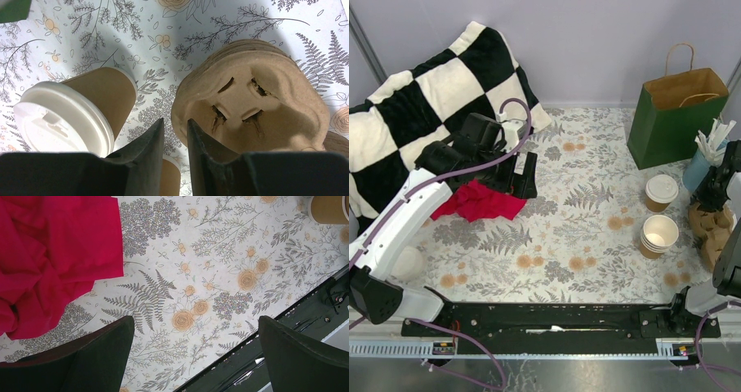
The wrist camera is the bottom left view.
> Could you work out how far sideways the hand must move to line up with the red cloth @ (x=48, y=254)?
A. left by 21.2 cm
B. right by 21.2 cm
A
> gripper pushed 10 cm where it points... still short of the red cloth @ (x=48, y=254)?
A. Yes
B. No
A
